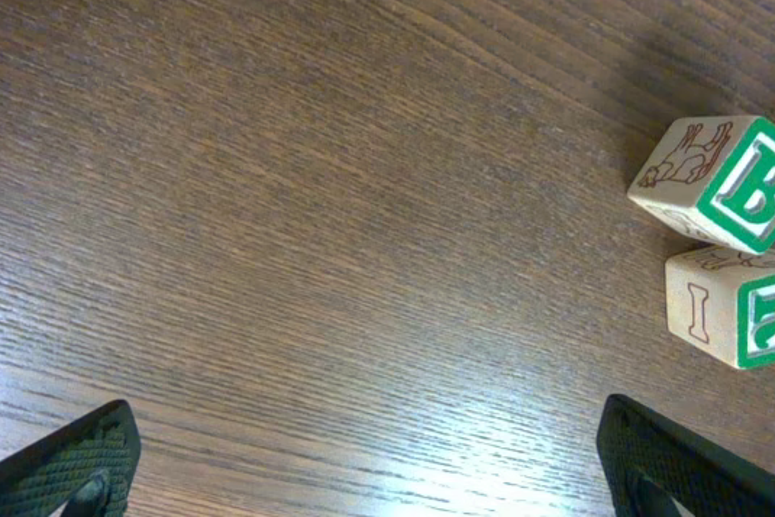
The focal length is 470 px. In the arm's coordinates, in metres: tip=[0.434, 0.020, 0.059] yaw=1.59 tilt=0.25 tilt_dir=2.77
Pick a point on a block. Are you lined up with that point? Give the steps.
Block: pixel (726, 181)
Going straight down, the gripper lands at: (351, 313)
Error right in the image ≈ 0.103 m
Error up in the image ≈ 0.047 m
Image right, in the arm's axes = (cos(yaw), sin(yaw)) = (cos(1.59), sin(1.59)) = (-0.019, 1.000)
Image up, in the arm's axes = (-sin(yaw), cos(yaw)) = (-1.000, -0.019)
Move = error right · image right + error up · image up = 0.103 · (-0.019, 1.000) + 0.047 · (-1.000, -0.019) = (-0.049, 0.102) m
Goal = tip + move = (0.434, 0.020) + (-0.049, 0.102) = (0.385, 0.122) m
Distance to move = √((-0.049)² + 0.102²) = 0.113 m
Lined up (within 0.02 m)? 0.113 ≥ 0.02, so no
